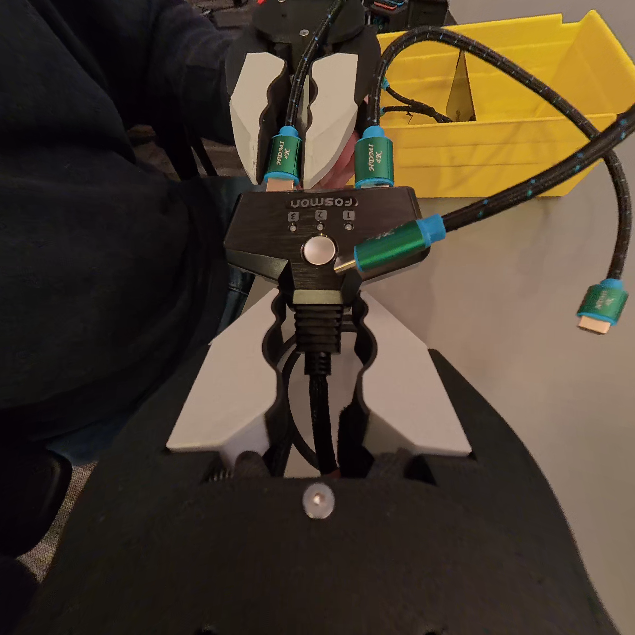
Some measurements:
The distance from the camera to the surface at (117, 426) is 11.7 inches.
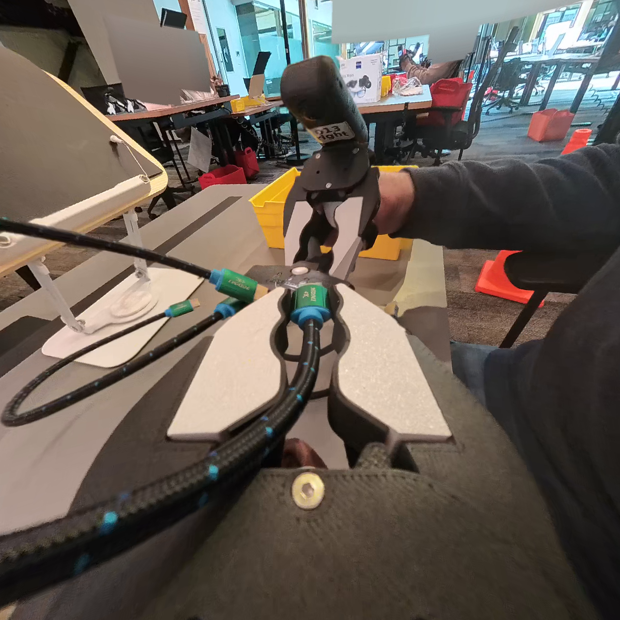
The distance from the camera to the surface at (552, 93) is 166.7 inches.
